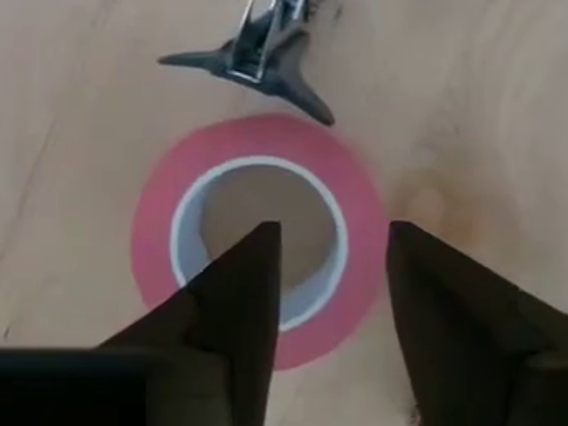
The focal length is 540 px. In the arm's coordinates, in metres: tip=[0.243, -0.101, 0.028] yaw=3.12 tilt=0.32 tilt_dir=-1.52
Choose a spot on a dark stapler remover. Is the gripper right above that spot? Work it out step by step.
Dark stapler remover: at (279, 30)
Going straight down, the gripper lands at: (328, 230)
Offset right in the image ≈ -0.011 m
Offset up in the image ≈ 0.043 m
Image right, in the arm's axes = (cos(yaw), sin(yaw)) = (cos(3.12), sin(3.12)) = (-1.000, 0.022)
Image up, in the arm's axes = (-sin(yaw), cos(yaw)) = (-0.022, -1.000)
Move = offset right × image right + offset up × image up = -0.011 × (-1.000, 0.022) + 0.043 × (-0.022, -1.000) = (0.010, -0.043) m
New position = tip + move = (0.243, -0.101) + (0.010, -0.043) = (0.253, -0.144) m
Length of the move = √(0.010² + (-0.043)²) = 0.044 m
Lined up (within 0.02 m)? 0.044 ≥ 0.02, so no
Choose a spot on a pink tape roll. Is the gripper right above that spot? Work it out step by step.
Pink tape roll: at (361, 216)
Going straight down, the gripper lands at: (328, 230)
Offset right in the image ≈ 0.008 m
Offset up in the image ≈ 0.003 m
Image right, in the arm's axes = (cos(yaw), sin(yaw)) = (cos(3.12), sin(3.12)) = (-1.000, 0.022)
Image up, in the arm's axes = (-sin(yaw), cos(yaw)) = (-0.022, -1.000)
Move = offset right × image right + offset up × image up = 0.008 × (-1.000, 0.022) + 0.003 × (-0.022, -1.000) = (-0.008, -0.003) m
New position = tip + move = (0.243, -0.101) + (-0.008, -0.003) = (0.235, -0.104) m
Length of the move = √((-0.008)² + (-0.003)²) = 0.009 m
Lined up (within 0.02 m)? 0.009 < 0.02, so yes
